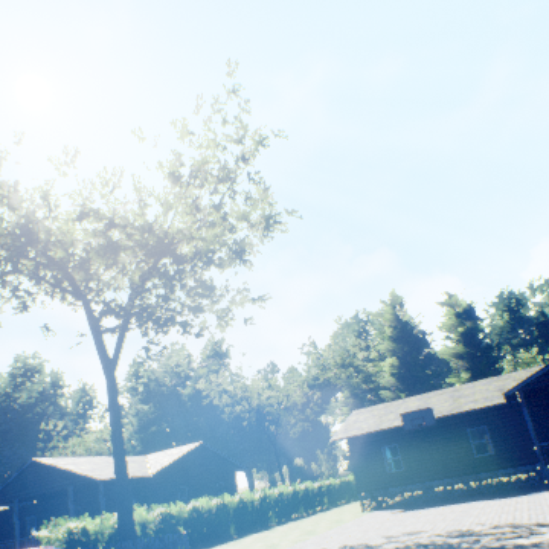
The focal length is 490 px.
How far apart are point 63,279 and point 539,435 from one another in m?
27.0

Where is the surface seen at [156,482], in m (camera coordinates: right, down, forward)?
(-7.93, 14.06, 30.48)

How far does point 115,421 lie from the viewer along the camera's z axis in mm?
19973

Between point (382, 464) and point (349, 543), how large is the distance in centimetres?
1408

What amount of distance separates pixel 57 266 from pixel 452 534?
21.0 meters

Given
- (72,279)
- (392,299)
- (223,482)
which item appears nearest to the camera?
(72,279)

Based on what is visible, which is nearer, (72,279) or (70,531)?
(70,531)

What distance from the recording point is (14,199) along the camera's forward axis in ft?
67.3

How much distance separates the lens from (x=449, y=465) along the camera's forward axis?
86.6 feet

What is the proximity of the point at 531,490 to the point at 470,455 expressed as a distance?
4089 millimetres

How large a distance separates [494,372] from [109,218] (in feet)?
187

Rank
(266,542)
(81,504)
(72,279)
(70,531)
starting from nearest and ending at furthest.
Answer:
(70,531)
(266,542)
(72,279)
(81,504)

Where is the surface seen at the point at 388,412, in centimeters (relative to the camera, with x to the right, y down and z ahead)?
(741, 926, 3099)

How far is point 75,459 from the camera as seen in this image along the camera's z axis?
30410 mm

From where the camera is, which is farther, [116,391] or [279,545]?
[116,391]

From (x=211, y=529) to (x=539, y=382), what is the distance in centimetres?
1883

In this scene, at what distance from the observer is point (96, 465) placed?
29498mm

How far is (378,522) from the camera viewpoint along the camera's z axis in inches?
783

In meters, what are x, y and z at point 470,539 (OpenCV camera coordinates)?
(5.07, 6.89, 11.73)

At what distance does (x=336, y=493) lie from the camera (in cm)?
4249

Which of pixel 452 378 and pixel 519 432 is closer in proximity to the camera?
pixel 519 432

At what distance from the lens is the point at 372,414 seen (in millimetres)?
31917

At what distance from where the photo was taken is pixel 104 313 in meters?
20.7
